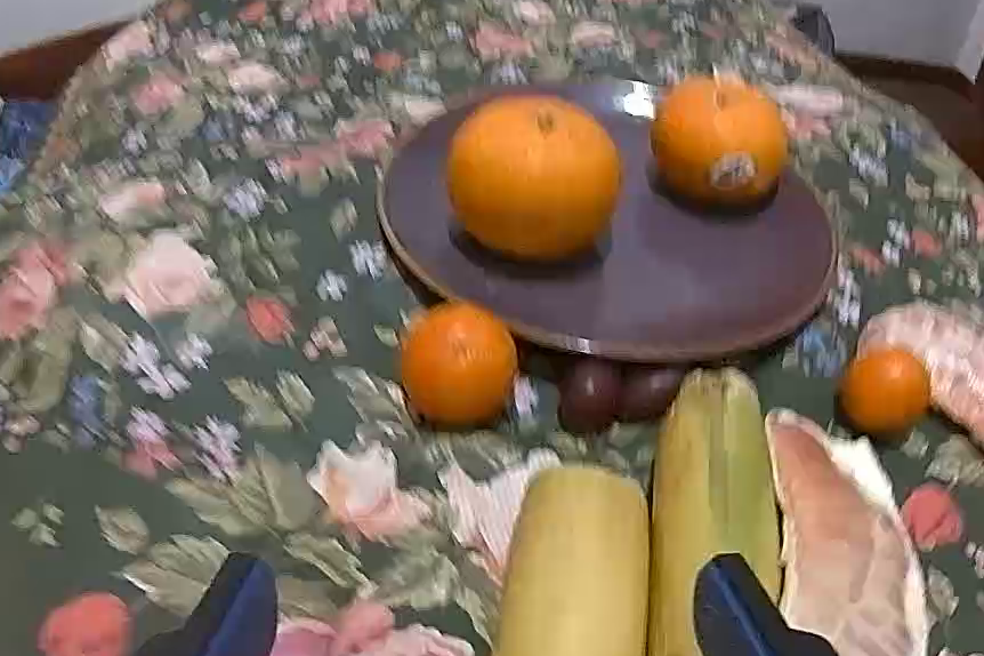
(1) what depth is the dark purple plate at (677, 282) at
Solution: 26.8 cm.
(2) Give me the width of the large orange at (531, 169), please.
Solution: 6.3 cm.
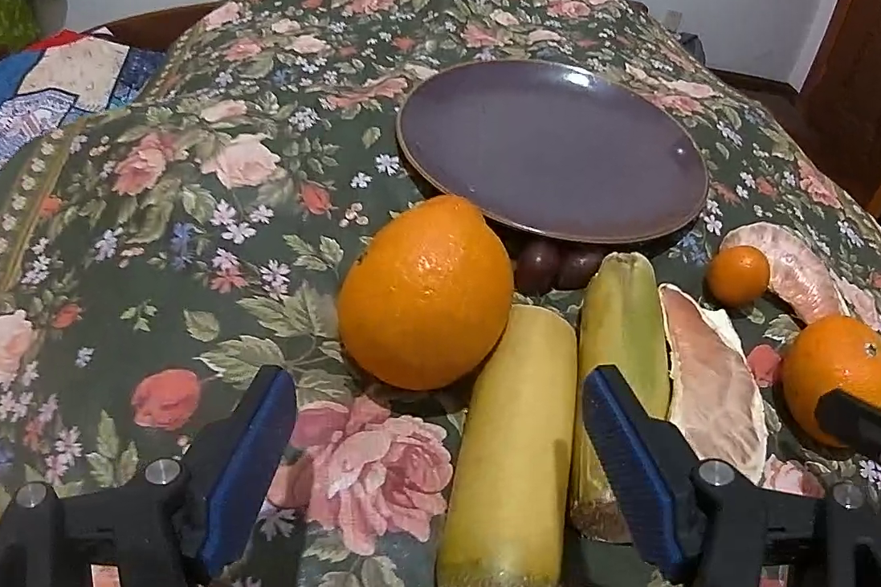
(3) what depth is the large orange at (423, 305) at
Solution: 15.0 cm.
